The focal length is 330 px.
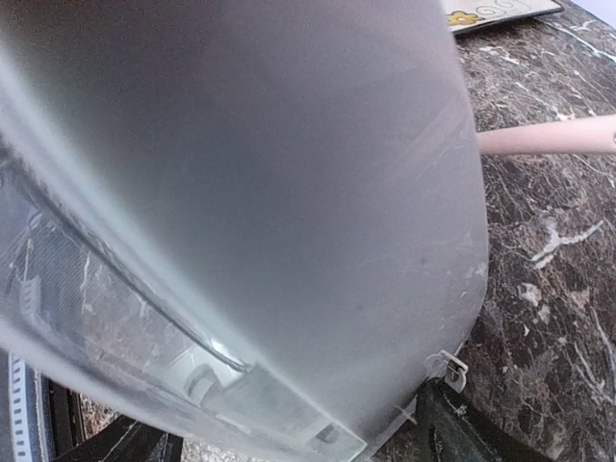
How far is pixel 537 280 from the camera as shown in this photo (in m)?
0.159

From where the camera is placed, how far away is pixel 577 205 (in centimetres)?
16.9

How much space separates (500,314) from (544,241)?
0.189ft

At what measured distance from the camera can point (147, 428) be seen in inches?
2.77

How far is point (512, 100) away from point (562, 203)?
10.5cm

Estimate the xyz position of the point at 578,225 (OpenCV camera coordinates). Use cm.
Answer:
(18.4, -0.4, 16.3)

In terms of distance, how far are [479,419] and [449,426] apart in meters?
0.012

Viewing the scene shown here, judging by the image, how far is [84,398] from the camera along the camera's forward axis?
0.203 meters

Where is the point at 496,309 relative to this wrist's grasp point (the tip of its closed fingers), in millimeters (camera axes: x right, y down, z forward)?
(111, -8, 67)

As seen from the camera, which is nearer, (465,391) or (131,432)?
(131,432)

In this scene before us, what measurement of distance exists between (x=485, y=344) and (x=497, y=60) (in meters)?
0.263

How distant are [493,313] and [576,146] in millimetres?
107

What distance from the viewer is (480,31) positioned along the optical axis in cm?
27.7

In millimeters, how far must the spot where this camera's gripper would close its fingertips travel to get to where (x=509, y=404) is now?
125

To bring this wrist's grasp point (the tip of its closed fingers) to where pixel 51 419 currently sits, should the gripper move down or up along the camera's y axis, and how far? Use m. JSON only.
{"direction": "down", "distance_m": 0.112}

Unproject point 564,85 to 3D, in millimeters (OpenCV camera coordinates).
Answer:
(246, -136, 216)

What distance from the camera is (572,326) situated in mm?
139

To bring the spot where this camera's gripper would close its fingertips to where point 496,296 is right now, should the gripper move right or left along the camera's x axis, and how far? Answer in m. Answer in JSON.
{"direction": "right", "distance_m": 0.112}

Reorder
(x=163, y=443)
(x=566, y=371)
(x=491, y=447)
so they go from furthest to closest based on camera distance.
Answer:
(x=566, y=371), (x=163, y=443), (x=491, y=447)

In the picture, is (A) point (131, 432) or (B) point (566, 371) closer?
(A) point (131, 432)

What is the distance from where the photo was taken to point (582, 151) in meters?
0.083

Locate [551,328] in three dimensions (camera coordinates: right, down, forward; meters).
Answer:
(0.143, 0.055, 0.144)

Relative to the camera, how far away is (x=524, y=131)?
0.115 metres

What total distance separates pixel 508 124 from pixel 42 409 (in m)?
0.465

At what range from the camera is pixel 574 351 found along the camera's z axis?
0.435 ft

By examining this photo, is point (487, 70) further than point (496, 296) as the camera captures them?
Yes

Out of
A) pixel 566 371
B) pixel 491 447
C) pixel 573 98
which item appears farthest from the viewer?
pixel 573 98
